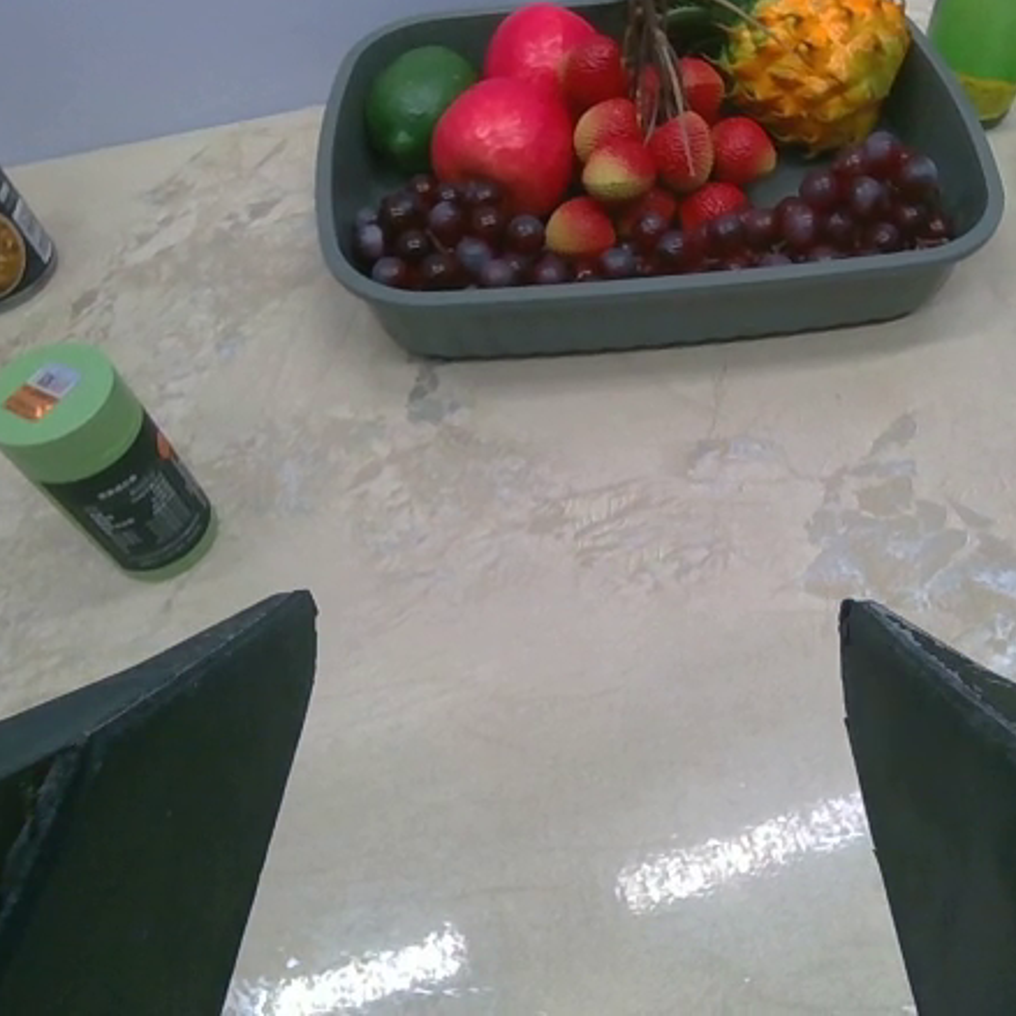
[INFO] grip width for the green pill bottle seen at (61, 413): 5 cm.
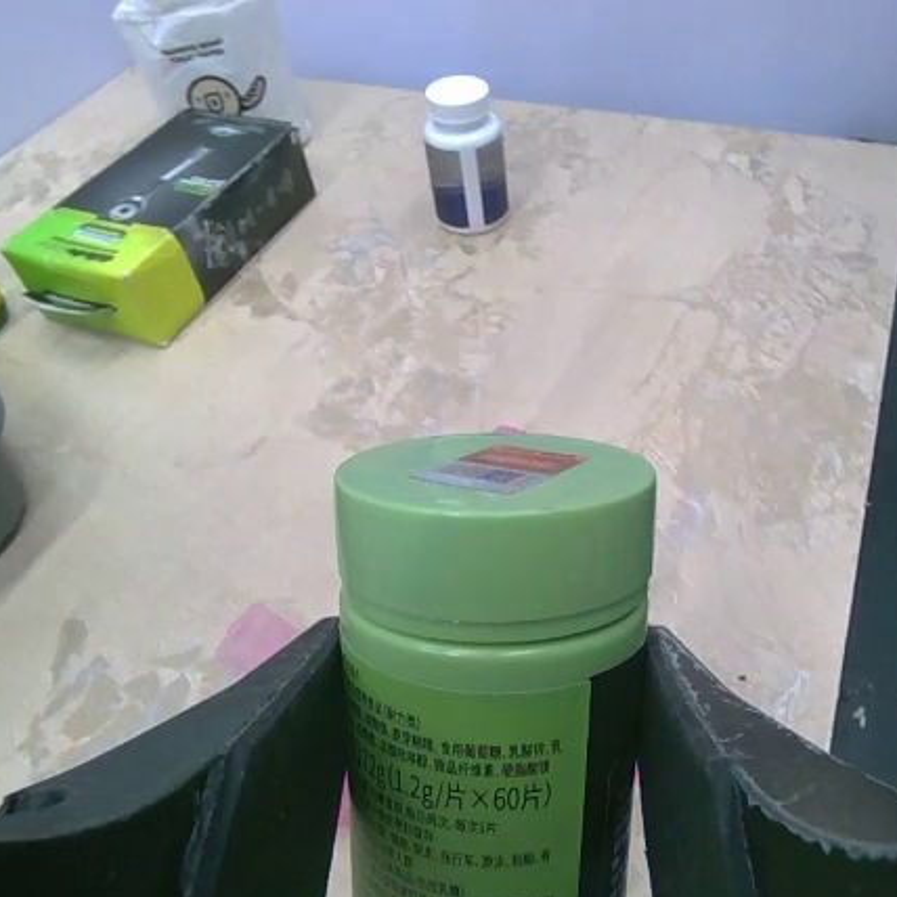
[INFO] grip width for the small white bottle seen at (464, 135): 5 cm.
